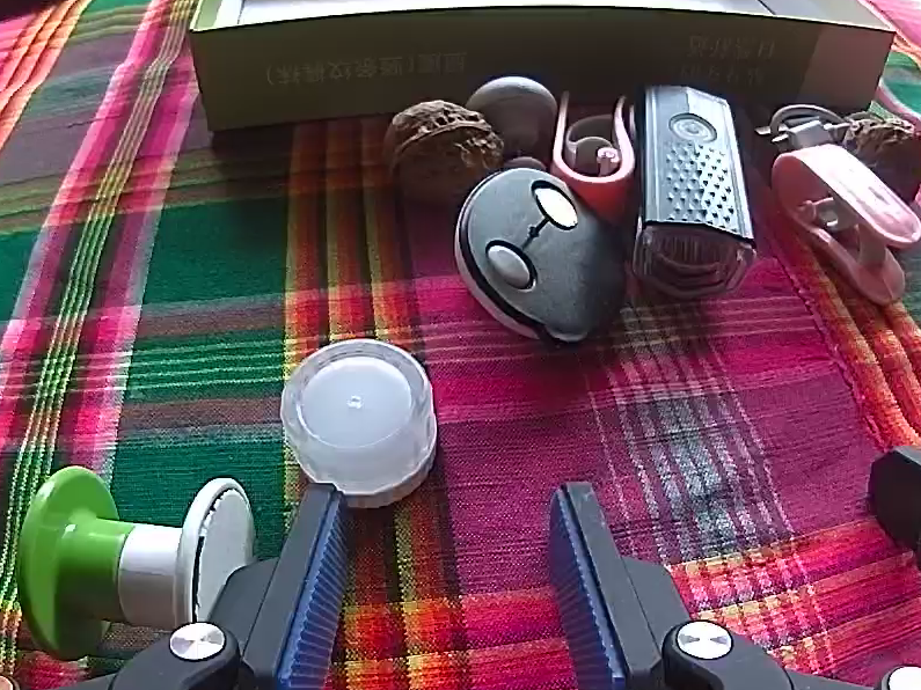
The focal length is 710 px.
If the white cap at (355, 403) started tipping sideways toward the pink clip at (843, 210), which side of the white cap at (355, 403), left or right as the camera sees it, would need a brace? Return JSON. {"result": "right"}
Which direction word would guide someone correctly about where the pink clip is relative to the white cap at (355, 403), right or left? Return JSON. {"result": "right"}
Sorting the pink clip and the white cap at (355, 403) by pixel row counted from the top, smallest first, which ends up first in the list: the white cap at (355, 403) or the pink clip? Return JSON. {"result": "the pink clip"}
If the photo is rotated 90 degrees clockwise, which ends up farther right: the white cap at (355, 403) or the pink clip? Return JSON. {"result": "the pink clip"}
